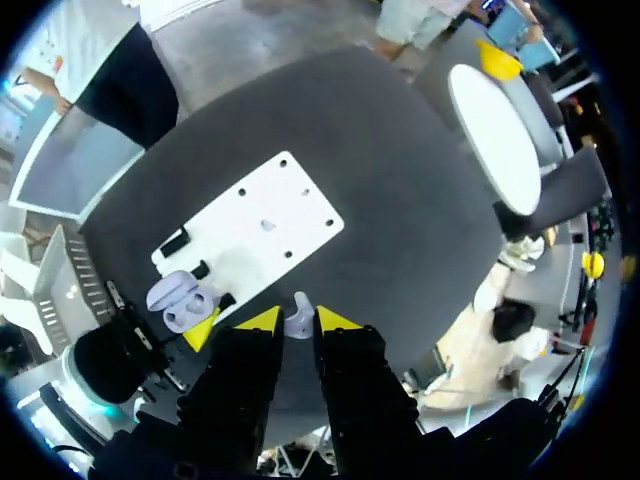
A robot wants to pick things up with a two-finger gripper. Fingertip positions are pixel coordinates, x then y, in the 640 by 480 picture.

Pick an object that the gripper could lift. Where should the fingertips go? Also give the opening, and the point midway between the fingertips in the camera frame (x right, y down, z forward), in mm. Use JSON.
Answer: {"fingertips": [[259, 236], [274, 216]], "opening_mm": 38, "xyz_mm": [-61, -11, 318]}

